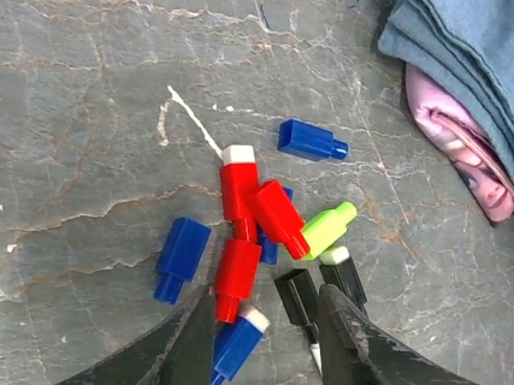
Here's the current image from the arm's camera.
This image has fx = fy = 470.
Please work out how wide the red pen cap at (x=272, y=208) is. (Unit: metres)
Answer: 0.015 m
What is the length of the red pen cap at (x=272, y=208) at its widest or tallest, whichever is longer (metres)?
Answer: Roughly 0.034 m.
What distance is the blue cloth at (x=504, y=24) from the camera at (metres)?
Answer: Looks like 0.247 m.
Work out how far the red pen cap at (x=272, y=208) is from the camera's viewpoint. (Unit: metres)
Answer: The camera is 0.186 m from the red pen cap at (x=272, y=208).
